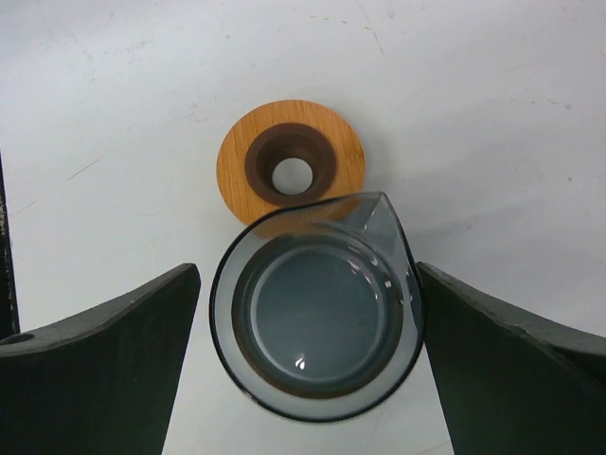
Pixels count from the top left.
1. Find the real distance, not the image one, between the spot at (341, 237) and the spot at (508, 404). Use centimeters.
Around 6.3 centimeters.
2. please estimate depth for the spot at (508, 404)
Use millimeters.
79 millimeters.
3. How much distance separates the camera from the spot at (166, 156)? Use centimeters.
Its depth is about 27.9 centimeters.
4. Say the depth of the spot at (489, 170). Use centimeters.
Roughly 27.0 centimeters.
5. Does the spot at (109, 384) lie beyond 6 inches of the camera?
Nope.
